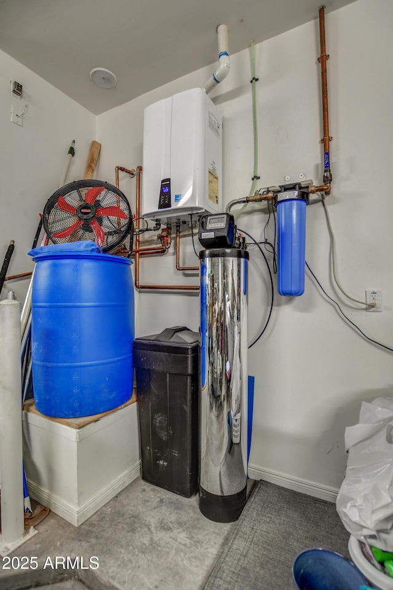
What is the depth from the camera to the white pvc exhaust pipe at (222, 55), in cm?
158.1
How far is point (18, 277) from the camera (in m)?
1.82
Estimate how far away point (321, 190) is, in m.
1.38
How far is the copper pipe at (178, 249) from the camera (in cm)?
182.3
